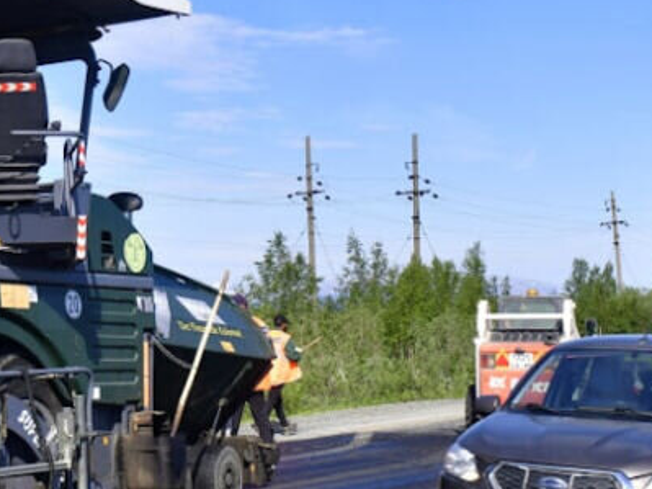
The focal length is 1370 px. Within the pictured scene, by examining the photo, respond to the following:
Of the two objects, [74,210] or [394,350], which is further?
[394,350]

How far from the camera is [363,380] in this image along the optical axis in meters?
30.8

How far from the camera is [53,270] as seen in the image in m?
8.39

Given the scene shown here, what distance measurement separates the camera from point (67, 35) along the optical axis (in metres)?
9.23

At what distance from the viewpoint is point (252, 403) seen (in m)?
12.4

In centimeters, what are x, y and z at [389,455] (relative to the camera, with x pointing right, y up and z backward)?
(72, -244, -1621)

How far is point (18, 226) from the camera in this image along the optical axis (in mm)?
7999

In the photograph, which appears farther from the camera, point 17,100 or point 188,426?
point 188,426

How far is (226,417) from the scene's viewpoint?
1146 cm

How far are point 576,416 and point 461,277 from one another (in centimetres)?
3631

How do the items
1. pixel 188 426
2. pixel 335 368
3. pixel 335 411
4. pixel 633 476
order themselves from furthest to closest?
1. pixel 335 368
2. pixel 335 411
3. pixel 188 426
4. pixel 633 476

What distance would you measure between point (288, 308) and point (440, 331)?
408cm

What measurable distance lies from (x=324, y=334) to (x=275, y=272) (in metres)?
3.22

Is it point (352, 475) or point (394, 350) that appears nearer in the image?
point (352, 475)

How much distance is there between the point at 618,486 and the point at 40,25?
15.4ft

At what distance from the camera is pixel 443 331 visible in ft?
118

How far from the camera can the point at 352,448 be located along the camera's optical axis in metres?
17.2

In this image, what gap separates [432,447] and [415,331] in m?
19.4

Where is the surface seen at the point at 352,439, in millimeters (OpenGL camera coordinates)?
(335, -2614, -18737)

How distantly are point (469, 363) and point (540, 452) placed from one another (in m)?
26.4

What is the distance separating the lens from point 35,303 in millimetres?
8164

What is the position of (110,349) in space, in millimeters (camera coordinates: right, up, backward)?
(-1427, -696, -9020)

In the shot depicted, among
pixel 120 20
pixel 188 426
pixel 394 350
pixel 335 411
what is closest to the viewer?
pixel 120 20
